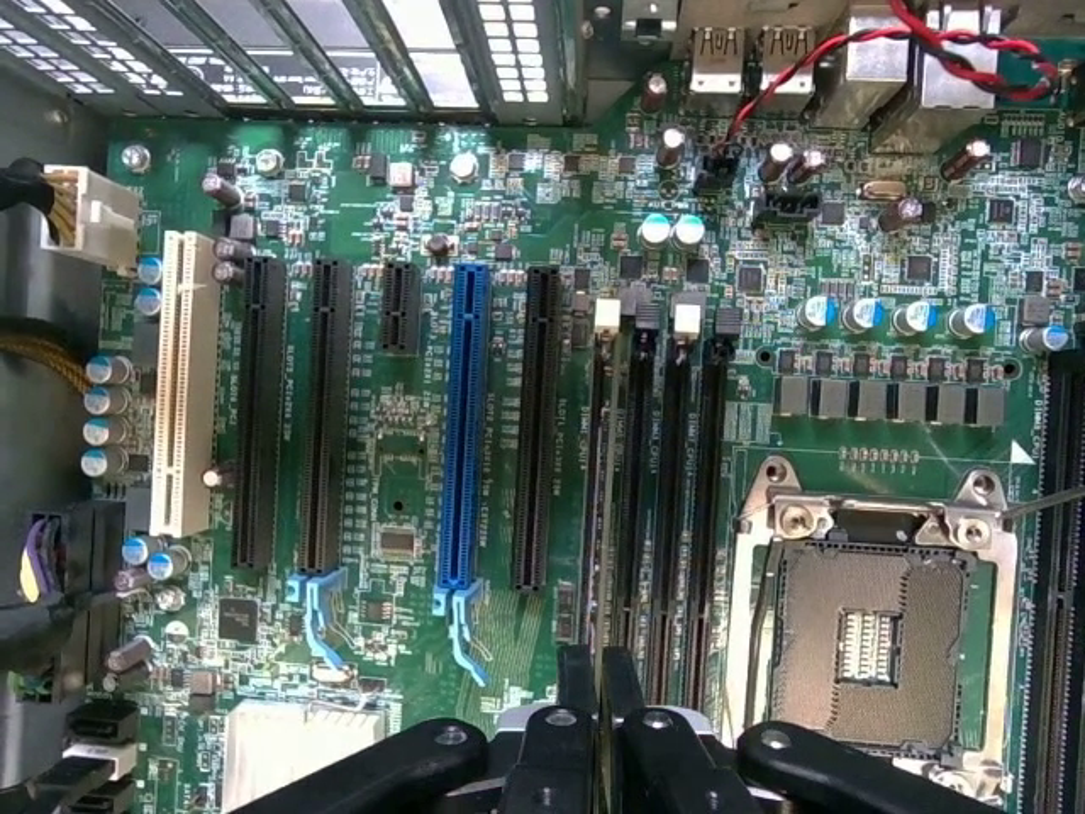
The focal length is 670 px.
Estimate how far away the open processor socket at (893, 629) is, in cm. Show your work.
Actual span ≈ 7.9 cm
Edge pixels: (727, 620), (1013, 636)
Span in pixels = sqrt((1013 - 727)^2 + (636 - 620)^2) = 286 px
Distance = focal length * actual span / span in pixels = 670 * 7.9 / 286 = 18.5 cm
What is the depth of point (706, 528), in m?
0.19
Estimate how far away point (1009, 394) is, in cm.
18.3
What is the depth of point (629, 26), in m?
0.17
